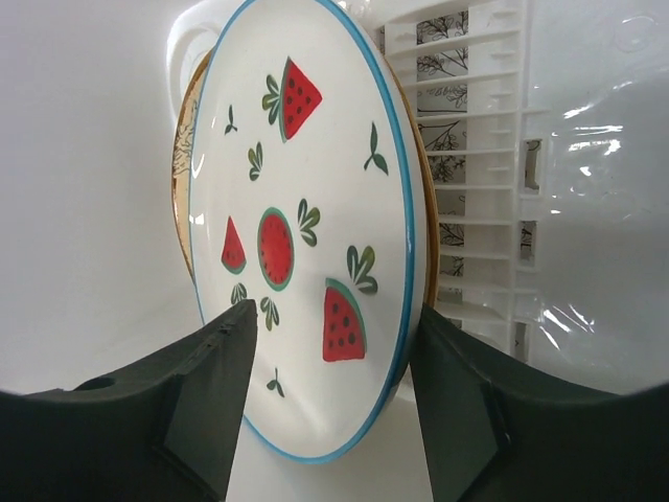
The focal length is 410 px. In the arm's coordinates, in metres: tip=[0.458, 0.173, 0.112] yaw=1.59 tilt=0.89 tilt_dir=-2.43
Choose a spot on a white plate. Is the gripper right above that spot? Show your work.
White plate: at (307, 206)
Going straight down, the gripper lands at: (336, 305)
Error right in the picture ≈ -0.019 m
Error up in the picture ≈ 0.034 m
Picture right, in the arm's axes = (cos(yaw), sin(yaw)) = (cos(1.59), sin(1.59)) = (-0.019, 1.000)
Picture up, in the arm's axes = (-sin(yaw), cos(yaw)) = (-1.000, -0.019)
Move = error right × picture right + error up × picture up = -0.019 × (-0.019, 1.000) + 0.034 × (-1.000, -0.019) = (-0.034, -0.020) m
Target = tip + move = (0.458, 0.173) + (-0.034, -0.020) = (0.424, 0.153) m
Distance to move = √((-0.034)² + (-0.020)²) = 0.039 m
Lined up (within 0.02 m)? 0.039 ≥ 0.02, so no
